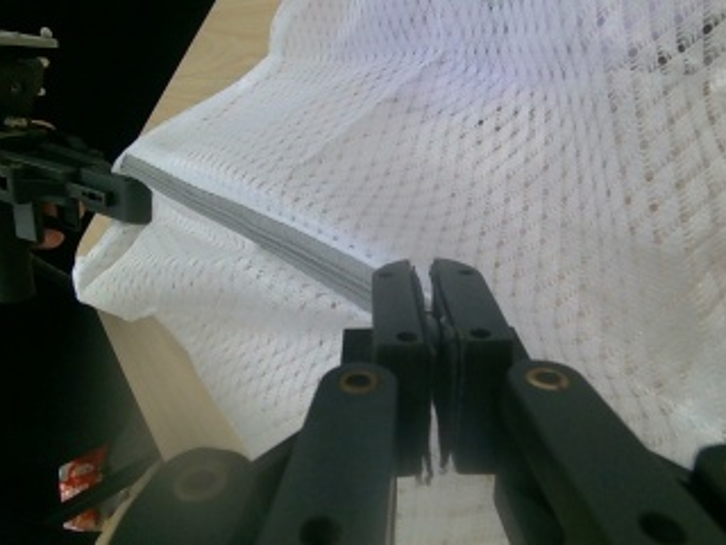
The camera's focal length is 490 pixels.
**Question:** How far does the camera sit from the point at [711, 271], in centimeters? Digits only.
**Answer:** 12.0

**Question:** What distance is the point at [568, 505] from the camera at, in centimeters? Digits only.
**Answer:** 5.1

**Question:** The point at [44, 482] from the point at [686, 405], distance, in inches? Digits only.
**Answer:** 63.6

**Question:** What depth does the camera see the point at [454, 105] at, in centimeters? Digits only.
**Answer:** 19.7

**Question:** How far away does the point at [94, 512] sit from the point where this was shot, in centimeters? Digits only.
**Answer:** 149.6

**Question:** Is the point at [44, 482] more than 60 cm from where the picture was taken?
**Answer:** yep

